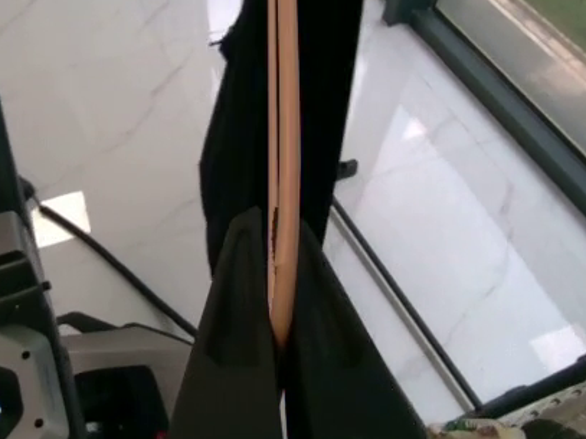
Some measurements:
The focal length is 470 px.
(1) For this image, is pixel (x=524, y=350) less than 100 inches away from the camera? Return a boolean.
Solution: True
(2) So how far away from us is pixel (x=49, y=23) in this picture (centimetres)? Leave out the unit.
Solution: 162.4
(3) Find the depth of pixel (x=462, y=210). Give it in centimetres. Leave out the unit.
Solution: 129.4
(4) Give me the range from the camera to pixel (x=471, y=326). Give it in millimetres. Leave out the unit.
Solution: 1138
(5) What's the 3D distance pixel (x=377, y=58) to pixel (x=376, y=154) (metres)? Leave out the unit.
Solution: 0.391
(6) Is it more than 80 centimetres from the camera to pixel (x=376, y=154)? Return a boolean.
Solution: True
